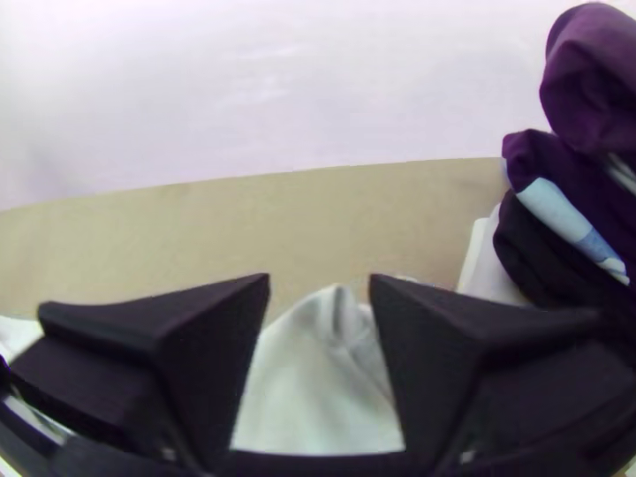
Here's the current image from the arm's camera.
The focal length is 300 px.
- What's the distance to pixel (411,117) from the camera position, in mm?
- 373 mm
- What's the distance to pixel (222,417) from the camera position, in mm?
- 67 mm
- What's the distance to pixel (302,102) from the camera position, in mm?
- 362 mm
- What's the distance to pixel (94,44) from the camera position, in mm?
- 263 mm
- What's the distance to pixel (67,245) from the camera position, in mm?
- 274 mm
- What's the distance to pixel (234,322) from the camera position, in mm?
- 75 mm
